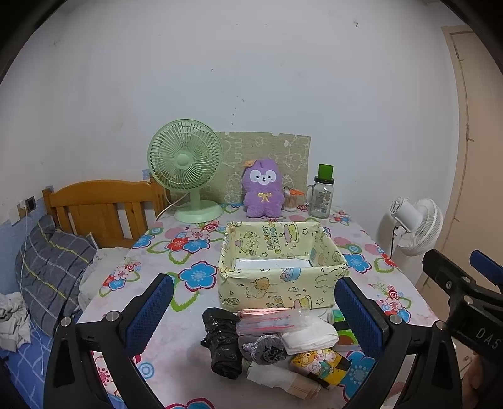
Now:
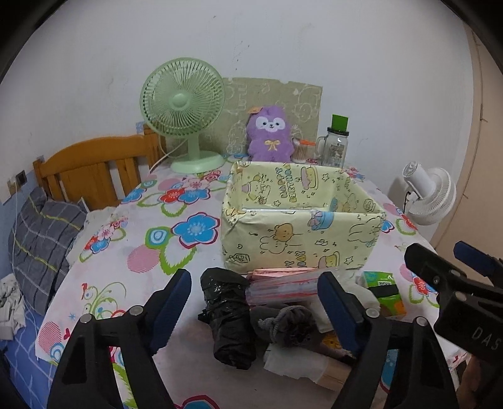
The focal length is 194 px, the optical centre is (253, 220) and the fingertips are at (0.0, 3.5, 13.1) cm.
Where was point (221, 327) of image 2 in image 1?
[217, 349]
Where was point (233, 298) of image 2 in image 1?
[226, 330]
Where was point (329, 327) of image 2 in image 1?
[295, 350]
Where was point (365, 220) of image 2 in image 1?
[328, 271]
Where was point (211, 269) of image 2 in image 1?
[210, 309]
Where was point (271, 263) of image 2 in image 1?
[256, 305]
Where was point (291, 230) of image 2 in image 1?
[268, 282]
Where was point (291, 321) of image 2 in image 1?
[265, 345]
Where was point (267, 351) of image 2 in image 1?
[250, 367]
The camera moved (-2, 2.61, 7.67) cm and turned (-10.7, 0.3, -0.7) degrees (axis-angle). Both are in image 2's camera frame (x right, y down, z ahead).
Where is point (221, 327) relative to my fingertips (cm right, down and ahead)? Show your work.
Match in image 1: (217, 349)
Lens distortion: too large to triangulate
Estimated depth ≈ 15.7 cm
Right of the camera ≈ -3.0 cm
Down from the camera ≈ 9.9 cm
From the fingertips = (right, down, depth) - fingertips = (-3.0, 9.9, 15.7) - (0.0, 3.5, 13.1) = (-3.0, 6.4, 2.6) cm
Between the fingers? no
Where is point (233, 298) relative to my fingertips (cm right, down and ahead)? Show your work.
Match in image 1: (226, 330)
Lens distortion: too large to triangulate
Estimated depth ≈ 18.1 cm
Right of the camera ≈ -2.0 cm
Down from the camera ≈ 7.8 cm
From the fingertips = (right, down, depth) - fingertips = (-2.0, 7.8, 18.1) - (0.0, 3.5, 13.1) = (-2.0, 4.3, 5.0) cm
Between the fingers? no
